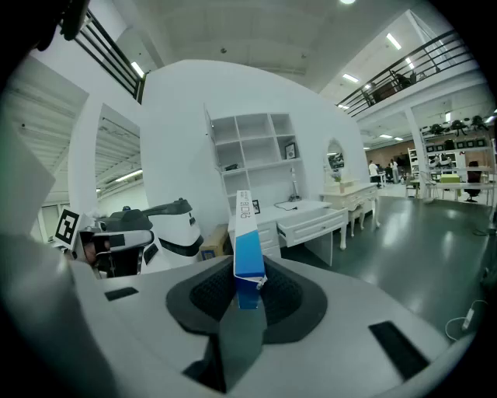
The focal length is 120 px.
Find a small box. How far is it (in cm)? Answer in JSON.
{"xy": [249, 271], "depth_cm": 8.3}
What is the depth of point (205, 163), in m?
1.414
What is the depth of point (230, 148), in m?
1.333
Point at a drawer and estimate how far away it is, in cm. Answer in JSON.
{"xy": [304, 227], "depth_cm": 76.1}
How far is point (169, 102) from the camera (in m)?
1.268
